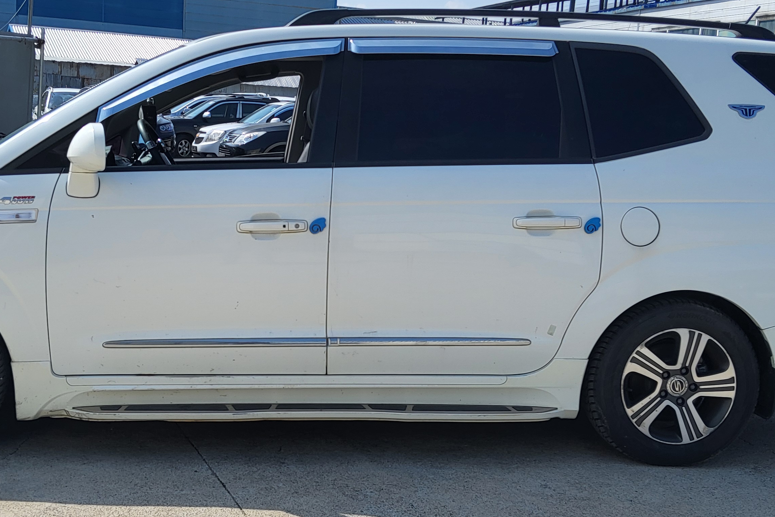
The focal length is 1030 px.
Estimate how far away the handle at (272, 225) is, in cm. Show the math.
Opposite edges: (236, 226), (308, 226)
True size ≈ 27.0 cm
Size in pixels = 308 - 236 = 72 px
Distance = focal length · true size / size in pixels = 1030 · 27.0 / 72 = 386.2 cm
